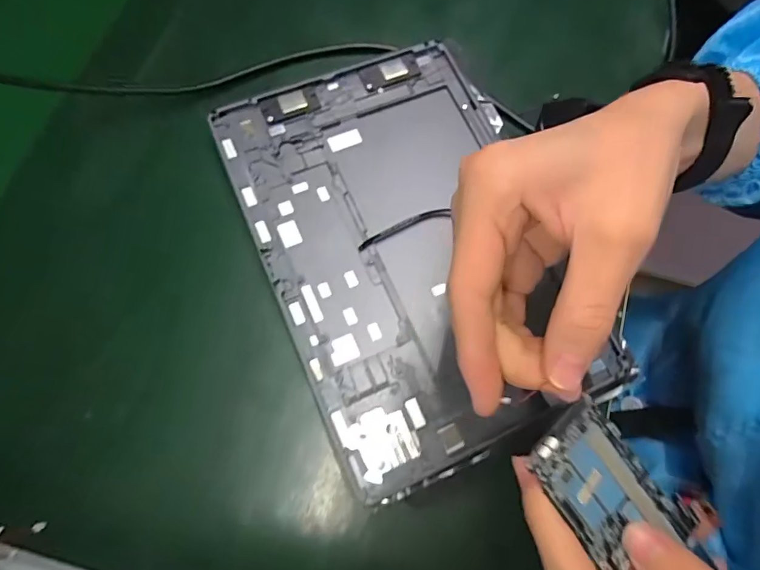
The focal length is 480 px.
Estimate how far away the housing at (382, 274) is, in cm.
29.1
